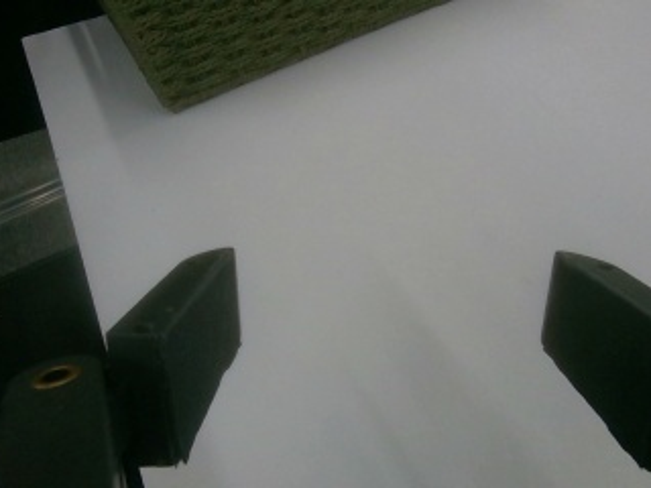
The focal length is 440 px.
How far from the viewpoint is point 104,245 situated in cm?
26.8

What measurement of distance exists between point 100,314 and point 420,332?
166mm

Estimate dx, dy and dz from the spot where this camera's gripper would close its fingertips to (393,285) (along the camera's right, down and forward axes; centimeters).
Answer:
(2.0, 1.5, 11.5)

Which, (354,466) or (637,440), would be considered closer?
(637,440)

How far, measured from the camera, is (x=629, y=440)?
71 mm

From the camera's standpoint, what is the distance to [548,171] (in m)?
0.26

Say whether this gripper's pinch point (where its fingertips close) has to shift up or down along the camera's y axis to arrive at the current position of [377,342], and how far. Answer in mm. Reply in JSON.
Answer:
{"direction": "down", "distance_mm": 40}

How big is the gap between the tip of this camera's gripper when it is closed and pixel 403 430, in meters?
0.10

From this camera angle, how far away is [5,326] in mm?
358

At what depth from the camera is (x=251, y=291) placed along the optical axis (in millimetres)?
236

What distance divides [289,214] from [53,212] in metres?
1.20

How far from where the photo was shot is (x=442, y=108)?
1.002 ft

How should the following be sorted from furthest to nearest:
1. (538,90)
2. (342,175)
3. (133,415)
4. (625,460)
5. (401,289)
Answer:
1. (538,90)
2. (342,175)
3. (401,289)
4. (625,460)
5. (133,415)

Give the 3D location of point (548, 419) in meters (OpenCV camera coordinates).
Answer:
(0.093, 0.073, 0.178)

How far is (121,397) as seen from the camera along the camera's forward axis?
6.8 cm

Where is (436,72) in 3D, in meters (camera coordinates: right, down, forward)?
(0.085, -0.131, 0.332)

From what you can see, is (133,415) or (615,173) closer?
(133,415)

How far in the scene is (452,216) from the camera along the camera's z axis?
0.813 feet

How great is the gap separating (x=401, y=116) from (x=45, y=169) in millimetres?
1348

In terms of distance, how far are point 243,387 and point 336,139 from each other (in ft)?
0.56

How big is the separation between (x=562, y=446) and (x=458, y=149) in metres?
0.18

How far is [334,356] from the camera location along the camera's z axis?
20.8cm

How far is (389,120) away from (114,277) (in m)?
0.20

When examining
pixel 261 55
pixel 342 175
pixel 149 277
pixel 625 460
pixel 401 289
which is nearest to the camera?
pixel 625 460

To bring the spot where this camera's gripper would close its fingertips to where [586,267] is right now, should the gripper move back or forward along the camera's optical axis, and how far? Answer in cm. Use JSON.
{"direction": "back", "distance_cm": 2.7}

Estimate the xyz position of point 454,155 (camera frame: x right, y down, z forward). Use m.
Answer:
(0.082, -0.056, 0.277)

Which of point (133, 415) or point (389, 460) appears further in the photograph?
point (389, 460)
